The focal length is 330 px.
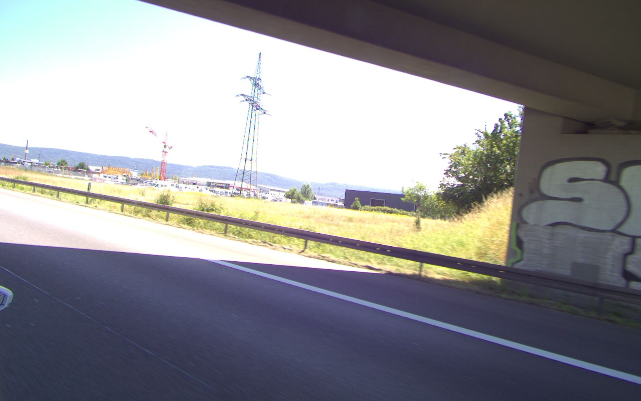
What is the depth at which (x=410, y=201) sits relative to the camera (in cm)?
2273

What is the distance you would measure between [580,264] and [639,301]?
3.31 meters

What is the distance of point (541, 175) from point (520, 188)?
0.67 metres

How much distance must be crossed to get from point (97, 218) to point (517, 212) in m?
16.0

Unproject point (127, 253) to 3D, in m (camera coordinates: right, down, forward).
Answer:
(-4.31, 0.94, 7.29)

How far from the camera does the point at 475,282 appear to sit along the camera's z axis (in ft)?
33.1

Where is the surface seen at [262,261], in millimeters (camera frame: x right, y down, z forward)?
(-1574, 1318, 8719)

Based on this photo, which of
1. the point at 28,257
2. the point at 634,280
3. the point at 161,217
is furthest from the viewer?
the point at 161,217

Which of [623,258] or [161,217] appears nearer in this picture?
[623,258]

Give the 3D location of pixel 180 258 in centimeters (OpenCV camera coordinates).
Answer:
(-326, 108, 756)

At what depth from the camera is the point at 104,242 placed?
8.28 m

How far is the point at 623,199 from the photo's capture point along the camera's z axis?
9556mm

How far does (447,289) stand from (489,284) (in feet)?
8.81

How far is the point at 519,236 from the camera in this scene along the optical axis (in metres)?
10.8

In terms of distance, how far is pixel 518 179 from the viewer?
1091 cm

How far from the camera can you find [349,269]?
9.24 metres

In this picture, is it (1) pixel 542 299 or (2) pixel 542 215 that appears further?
(2) pixel 542 215

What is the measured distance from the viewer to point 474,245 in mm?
13183

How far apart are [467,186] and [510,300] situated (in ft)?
59.7

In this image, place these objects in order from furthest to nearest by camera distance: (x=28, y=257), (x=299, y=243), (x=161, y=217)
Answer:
(x=161, y=217)
(x=299, y=243)
(x=28, y=257)

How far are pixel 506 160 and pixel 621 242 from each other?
13.9m

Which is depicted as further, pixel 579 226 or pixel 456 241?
pixel 456 241

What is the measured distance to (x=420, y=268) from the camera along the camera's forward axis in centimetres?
1113
